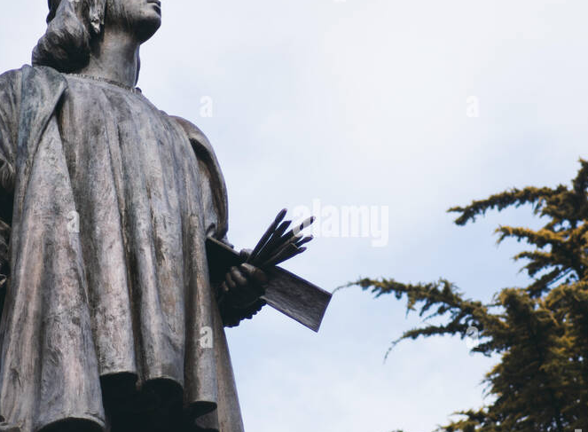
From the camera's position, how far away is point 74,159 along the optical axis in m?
5.29

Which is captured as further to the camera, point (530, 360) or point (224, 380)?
point (530, 360)

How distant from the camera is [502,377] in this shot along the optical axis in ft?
64.0

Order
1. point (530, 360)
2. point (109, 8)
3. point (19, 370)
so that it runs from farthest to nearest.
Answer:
point (530, 360) > point (109, 8) > point (19, 370)

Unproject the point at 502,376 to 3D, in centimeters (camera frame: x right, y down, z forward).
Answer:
(281, 216, 1950)

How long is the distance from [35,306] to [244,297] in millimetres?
909

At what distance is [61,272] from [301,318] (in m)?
1.00

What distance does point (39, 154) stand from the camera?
205 inches

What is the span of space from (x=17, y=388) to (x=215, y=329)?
873 mm

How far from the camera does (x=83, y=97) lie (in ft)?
18.0

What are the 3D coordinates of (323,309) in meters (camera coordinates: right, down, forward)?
(0.11, 0.35, 5.44)

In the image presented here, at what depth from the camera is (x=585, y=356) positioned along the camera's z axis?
18574 mm

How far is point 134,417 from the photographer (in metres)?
5.00

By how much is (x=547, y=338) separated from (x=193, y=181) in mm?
13684

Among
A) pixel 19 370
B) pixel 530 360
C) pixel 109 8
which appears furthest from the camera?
pixel 530 360

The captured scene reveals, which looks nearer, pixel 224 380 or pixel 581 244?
pixel 224 380

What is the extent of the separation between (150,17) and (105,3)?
19 centimetres

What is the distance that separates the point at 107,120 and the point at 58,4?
814mm

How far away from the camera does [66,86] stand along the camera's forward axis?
549 cm

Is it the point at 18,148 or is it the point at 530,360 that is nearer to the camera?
the point at 18,148

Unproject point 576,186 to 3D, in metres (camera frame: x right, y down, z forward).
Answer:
(4.25, -0.44, 21.76)

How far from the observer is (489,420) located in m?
20.2

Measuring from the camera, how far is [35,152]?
5.23 meters
